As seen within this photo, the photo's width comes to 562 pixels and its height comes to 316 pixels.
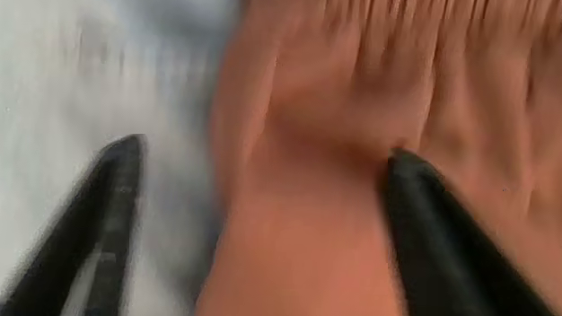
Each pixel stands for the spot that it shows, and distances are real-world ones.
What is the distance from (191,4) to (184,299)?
138 mm

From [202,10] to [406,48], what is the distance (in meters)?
0.09

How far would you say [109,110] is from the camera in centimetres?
23.0

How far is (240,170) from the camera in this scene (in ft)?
0.76

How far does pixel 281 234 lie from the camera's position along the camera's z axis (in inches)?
9.02

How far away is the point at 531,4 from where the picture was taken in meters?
0.27

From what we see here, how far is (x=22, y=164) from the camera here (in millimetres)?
230

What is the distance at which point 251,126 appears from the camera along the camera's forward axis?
0.23 meters

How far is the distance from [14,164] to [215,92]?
0.09m

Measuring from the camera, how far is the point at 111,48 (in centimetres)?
21.9

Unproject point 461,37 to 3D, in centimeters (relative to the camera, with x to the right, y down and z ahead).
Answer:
(7.7, -5.2, 26.2)

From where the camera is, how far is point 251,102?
0.22m

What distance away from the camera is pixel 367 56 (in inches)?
9.58

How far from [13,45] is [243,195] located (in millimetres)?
105

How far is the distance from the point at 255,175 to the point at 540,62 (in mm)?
143

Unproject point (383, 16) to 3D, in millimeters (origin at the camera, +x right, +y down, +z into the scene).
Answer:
(41, -59, 249)

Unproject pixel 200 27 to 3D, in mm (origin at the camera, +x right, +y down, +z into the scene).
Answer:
(-34, -54, 239)
